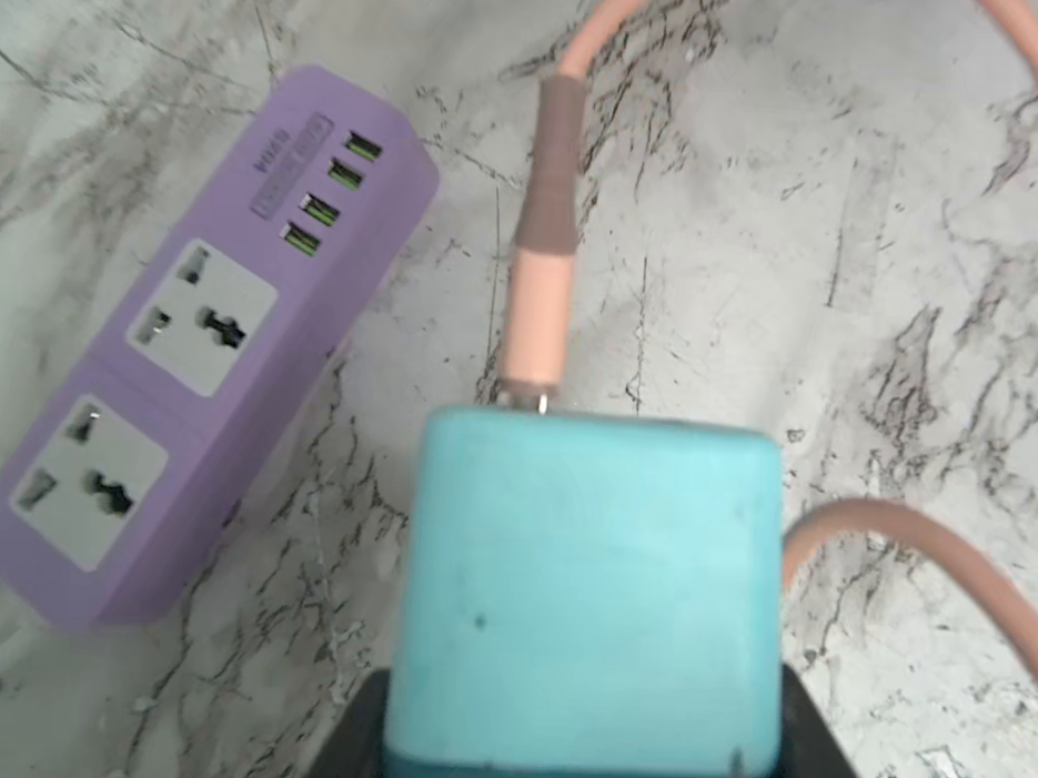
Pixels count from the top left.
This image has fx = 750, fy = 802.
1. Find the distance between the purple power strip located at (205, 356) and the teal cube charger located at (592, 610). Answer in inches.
6.4 in
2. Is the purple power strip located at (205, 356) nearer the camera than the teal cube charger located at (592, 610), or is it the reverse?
The teal cube charger
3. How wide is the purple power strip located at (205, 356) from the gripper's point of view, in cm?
5.6 cm
